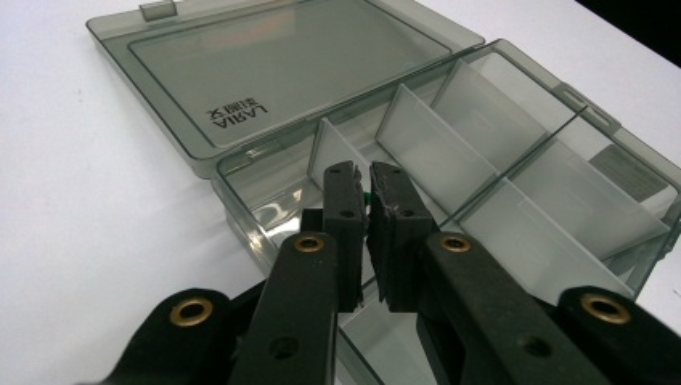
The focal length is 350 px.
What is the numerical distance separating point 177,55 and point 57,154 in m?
0.08

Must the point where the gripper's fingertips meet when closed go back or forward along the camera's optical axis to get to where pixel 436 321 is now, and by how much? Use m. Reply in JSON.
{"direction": "back", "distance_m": 0.038}

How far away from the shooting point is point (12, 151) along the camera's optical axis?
0.15m

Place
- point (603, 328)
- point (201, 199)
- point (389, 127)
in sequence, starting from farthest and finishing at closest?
1. point (389, 127)
2. point (201, 199)
3. point (603, 328)

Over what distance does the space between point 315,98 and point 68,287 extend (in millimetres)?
146

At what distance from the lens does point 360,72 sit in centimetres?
22.5

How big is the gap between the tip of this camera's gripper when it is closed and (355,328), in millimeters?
60

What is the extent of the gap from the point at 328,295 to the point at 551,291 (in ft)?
0.45

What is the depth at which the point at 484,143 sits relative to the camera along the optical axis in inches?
7.88

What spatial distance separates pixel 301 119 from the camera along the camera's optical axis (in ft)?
0.47

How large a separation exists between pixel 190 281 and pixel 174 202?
3.8cm

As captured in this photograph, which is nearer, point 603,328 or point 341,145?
point 603,328

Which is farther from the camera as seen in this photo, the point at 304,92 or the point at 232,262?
the point at 304,92

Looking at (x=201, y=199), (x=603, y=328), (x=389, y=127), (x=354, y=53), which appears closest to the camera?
(x=603, y=328)

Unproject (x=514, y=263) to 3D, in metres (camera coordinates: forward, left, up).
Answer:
(0.162, -0.081, -0.033)

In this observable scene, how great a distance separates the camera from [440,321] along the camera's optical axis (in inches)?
2.83

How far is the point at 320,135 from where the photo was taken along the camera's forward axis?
5.84 inches

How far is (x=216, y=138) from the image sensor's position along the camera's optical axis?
16.4 centimetres

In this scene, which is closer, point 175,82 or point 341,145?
point 341,145

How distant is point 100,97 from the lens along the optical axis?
17.8 cm

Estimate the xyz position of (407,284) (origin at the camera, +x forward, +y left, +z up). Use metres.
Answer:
(0.082, -0.016, -0.022)

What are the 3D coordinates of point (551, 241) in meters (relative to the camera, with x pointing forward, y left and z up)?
(0.143, -0.087, -0.020)

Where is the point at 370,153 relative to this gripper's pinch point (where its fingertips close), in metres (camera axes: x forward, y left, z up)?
(0.082, -0.006, 0.024)

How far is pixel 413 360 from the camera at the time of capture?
0.14 metres

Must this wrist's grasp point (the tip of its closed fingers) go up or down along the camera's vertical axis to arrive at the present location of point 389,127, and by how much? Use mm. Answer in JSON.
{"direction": "up", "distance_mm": 36}

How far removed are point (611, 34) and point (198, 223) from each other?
44.9cm

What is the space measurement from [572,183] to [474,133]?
0.185 feet
